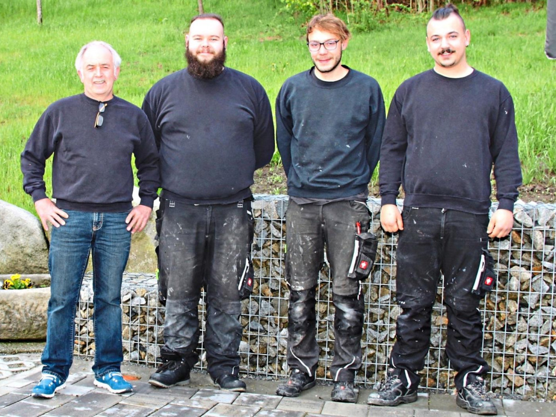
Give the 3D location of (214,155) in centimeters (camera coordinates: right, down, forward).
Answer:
(-34, -29, 372)

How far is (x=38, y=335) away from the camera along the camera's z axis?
500 cm

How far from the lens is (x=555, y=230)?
3.85 m

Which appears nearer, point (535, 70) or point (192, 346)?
point (192, 346)

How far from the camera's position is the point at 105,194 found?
3.64 m

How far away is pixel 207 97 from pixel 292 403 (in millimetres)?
1720

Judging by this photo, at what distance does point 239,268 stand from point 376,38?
12583mm

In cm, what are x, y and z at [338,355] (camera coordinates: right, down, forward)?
(33, 81, 374)

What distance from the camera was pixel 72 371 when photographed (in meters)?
4.19

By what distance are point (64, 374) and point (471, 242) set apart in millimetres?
2304

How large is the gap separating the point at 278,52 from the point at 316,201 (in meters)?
10.9

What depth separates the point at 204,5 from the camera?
71.9ft

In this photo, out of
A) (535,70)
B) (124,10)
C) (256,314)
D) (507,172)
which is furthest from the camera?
(124,10)

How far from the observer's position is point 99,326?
3802mm

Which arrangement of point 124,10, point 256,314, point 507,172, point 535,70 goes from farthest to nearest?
point 124,10 > point 535,70 > point 256,314 > point 507,172

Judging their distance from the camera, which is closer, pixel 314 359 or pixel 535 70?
pixel 314 359

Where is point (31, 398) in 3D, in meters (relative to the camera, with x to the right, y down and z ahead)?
(-1.30, 1.00, 3.62)

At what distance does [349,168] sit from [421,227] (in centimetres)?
50

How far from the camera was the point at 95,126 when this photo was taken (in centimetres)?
365

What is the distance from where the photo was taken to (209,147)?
147 inches

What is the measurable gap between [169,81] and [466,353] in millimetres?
2188

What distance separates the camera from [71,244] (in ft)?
12.0
